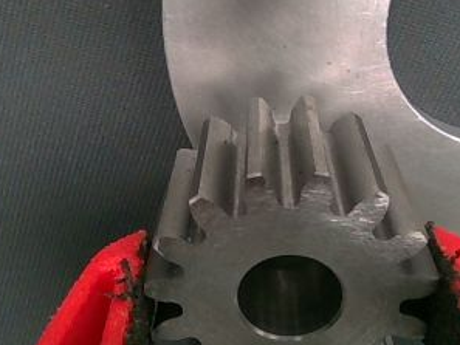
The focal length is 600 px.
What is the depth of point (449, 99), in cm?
12.6
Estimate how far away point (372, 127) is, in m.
0.123
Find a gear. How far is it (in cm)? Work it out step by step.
Pixel: (330, 256)
Endpoints: (161, 216), (434, 286)
Apparent size = √((434 − 161)² + (286 − 216)²) = 282 px
True size ≈ 3.9 cm
Distance = focal length × true size ÷ apparent size = 600 × 3.9 ÷ 282 = 8.3 cm
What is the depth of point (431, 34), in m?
0.122
